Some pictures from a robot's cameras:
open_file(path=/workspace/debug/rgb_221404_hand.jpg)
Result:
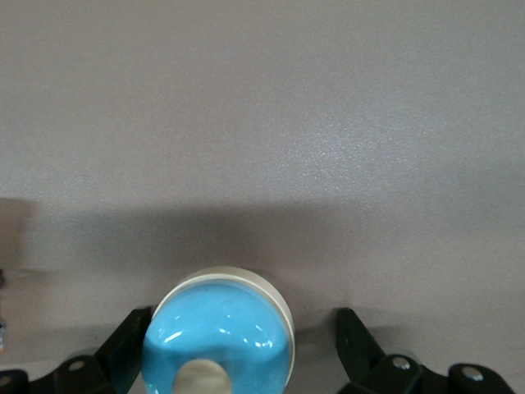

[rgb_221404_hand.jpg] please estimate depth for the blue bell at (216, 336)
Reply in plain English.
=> It's about 11.5cm away.
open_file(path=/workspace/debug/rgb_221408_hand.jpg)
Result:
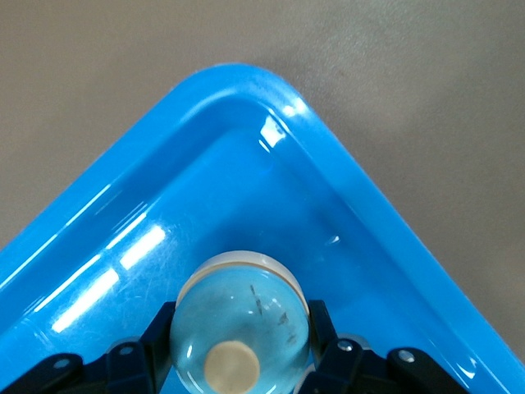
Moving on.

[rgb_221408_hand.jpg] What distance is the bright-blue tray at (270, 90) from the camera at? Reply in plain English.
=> Looks like 12.9cm.
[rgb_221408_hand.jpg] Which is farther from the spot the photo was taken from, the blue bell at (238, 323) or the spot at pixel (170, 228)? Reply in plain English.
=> I think the spot at pixel (170, 228).
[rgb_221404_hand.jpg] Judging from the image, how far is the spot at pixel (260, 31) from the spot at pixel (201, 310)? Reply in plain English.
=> Just about 12.1cm.
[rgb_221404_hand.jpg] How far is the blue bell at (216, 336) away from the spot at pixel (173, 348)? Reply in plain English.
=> ~1.7cm
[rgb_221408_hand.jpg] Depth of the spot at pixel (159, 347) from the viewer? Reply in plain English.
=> I'd say 12.3cm.
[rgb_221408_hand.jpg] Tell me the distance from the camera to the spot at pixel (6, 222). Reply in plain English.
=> Roughly 17.2cm from the viewpoint.
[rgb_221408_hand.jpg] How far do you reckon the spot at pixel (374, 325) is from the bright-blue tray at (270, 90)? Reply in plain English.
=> Around 13.2cm, point to point.
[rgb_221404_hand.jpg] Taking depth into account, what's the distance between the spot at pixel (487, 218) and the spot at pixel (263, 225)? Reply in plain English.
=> 9.8cm
